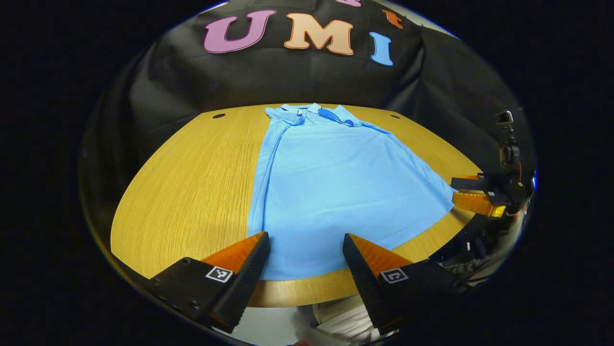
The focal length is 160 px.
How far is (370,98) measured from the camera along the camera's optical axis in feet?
2.272

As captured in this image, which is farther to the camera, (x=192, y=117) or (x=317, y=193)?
(x=192, y=117)

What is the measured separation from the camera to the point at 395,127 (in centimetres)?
47.0

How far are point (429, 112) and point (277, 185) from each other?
1104 mm

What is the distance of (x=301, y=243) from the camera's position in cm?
14.7

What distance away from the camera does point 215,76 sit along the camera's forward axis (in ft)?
1.405

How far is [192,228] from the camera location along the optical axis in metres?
0.141

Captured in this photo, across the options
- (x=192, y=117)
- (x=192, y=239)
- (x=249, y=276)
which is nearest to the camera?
(x=249, y=276)

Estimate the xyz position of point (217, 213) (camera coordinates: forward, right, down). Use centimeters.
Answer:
(16.6, -11.3, 5.3)

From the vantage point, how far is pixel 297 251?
139 millimetres

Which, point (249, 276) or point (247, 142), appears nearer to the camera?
point (249, 276)

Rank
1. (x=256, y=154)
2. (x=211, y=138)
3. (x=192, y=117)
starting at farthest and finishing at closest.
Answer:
(x=192, y=117)
(x=211, y=138)
(x=256, y=154)

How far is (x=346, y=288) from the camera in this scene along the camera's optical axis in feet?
0.347

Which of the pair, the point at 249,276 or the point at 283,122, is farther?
the point at 283,122

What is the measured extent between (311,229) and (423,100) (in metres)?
1.148

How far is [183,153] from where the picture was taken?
27.3 cm

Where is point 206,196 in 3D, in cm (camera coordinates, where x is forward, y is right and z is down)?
(18.4, -14.3, 3.3)

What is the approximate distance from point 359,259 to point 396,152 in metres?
0.297

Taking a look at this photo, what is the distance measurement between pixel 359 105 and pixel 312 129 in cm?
53.9

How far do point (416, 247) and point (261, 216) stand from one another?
199 millimetres

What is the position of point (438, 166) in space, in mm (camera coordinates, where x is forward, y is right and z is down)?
(286, 341, -29)

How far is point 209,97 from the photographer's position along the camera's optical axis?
0.499 m

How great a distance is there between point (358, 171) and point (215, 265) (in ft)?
0.784
